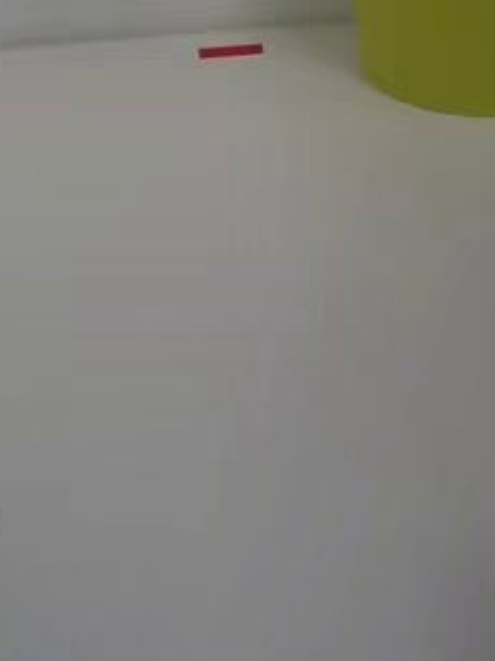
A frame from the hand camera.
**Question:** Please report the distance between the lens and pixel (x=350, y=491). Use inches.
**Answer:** Close to 11.3 inches.

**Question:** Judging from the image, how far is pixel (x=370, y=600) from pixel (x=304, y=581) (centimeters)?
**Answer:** The distance is about 2.1 centimeters.

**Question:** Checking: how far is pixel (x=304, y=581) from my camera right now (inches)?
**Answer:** Depth: 10.4 inches.

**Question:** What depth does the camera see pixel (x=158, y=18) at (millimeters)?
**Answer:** Roughly 603 millimeters.

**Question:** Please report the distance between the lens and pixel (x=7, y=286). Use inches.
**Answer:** Estimated at 15.5 inches.

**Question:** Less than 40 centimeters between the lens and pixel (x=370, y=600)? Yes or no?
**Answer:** Yes

